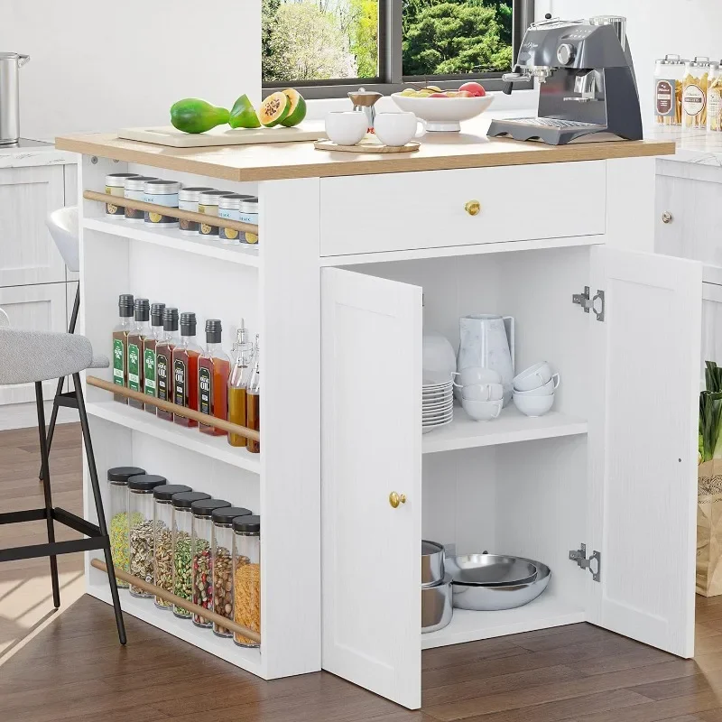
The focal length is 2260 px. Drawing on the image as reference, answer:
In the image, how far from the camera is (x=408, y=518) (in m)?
4.06

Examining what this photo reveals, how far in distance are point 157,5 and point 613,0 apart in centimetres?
208

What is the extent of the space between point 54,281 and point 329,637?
11.6 feet

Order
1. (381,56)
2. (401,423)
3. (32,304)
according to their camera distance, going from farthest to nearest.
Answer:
(381,56) → (32,304) → (401,423)

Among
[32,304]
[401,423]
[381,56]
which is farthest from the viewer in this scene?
[381,56]

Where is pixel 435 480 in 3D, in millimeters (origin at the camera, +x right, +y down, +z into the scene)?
(168, 270, 5109)

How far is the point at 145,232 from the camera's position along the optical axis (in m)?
4.79

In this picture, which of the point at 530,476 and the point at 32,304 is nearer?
the point at 530,476

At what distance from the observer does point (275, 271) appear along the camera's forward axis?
421 cm

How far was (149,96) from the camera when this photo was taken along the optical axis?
29.2 feet

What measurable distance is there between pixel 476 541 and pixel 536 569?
239 mm

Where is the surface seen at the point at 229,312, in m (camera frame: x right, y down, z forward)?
(-0.28, -0.10, 4.80)

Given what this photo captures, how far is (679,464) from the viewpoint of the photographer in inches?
177

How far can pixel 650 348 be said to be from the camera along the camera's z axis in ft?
14.9

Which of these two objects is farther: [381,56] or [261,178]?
[381,56]

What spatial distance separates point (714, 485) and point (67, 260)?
1857mm

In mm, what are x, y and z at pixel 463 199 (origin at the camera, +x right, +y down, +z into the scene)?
(203, -321, 4481)

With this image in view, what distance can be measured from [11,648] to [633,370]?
1.40 m

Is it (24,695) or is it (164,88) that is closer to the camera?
(24,695)

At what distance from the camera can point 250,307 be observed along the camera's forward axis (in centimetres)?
468

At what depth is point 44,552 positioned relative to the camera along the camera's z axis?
15.0ft

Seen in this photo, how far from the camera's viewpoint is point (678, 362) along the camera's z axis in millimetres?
4453

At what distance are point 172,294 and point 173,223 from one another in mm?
273
